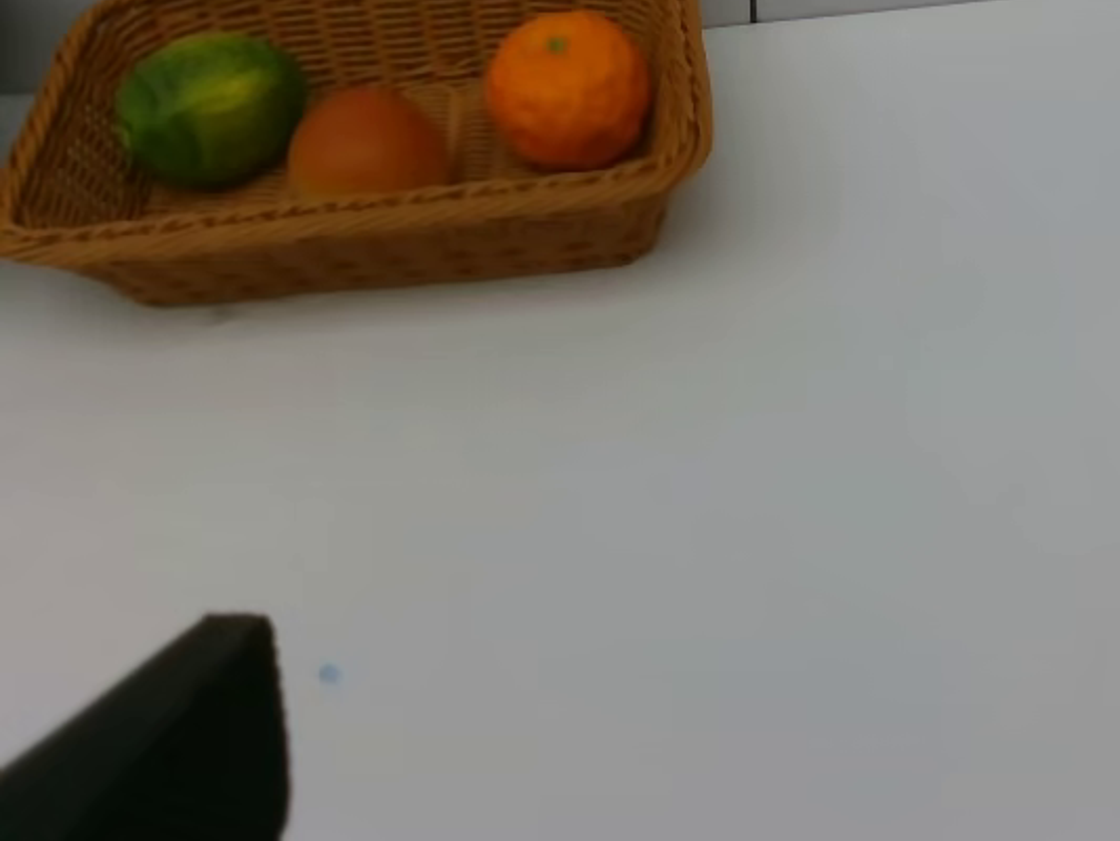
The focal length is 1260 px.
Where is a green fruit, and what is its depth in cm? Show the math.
Location: (206, 106)
Endpoints: (211, 32), (211, 188)
Span in pixels = 188 - 32 = 156 px
Real span ~ 7.1 cm
Distance = focal length * real span / span in pixels = 1260 * 7.1 / 156 = 57.3 cm
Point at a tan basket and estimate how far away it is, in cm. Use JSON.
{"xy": [412, 26], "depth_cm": 65.8}
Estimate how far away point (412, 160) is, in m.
0.556
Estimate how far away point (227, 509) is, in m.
0.493
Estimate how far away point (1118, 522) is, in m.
0.455
